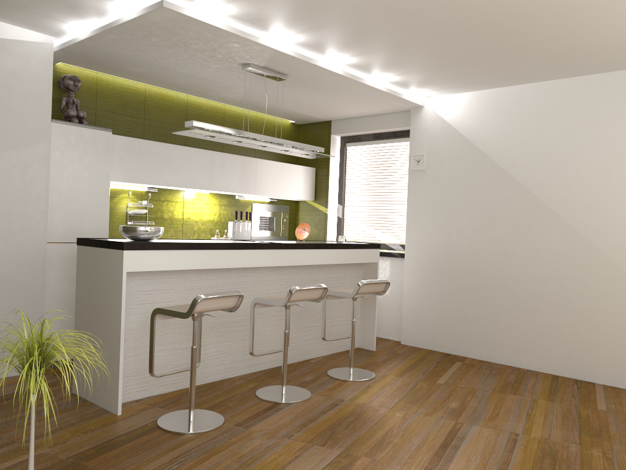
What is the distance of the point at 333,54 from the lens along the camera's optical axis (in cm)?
460

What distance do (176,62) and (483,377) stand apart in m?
3.89

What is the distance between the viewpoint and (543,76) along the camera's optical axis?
197 inches

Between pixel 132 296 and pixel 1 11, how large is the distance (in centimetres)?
228

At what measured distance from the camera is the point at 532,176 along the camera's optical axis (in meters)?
5.21

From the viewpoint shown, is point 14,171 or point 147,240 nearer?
point 147,240

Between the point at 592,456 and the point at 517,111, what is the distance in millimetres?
3311

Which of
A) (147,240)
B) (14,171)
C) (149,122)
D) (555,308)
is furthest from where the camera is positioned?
(149,122)

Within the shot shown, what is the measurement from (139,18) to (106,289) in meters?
1.87

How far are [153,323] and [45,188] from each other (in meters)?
1.84

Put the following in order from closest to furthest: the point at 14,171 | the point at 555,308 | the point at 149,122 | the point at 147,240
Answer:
the point at 147,240, the point at 14,171, the point at 555,308, the point at 149,122

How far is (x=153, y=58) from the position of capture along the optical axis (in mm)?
4639

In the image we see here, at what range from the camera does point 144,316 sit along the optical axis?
389 centimetres

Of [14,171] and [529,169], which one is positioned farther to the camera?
[529,169]

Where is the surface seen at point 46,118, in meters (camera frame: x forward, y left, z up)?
(4.43, 2.18, 0.95)

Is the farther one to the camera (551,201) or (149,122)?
(149,122)

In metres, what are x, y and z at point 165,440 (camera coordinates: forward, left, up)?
(3.17, 0.86, -1.20)

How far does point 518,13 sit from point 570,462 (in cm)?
281

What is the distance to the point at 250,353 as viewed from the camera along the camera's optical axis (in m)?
4.08

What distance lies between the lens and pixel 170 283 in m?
4.05

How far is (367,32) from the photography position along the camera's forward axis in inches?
160

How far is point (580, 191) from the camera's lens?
4923 mm

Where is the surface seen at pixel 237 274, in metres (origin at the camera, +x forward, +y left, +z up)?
(4.53, 0.63, -0.33)
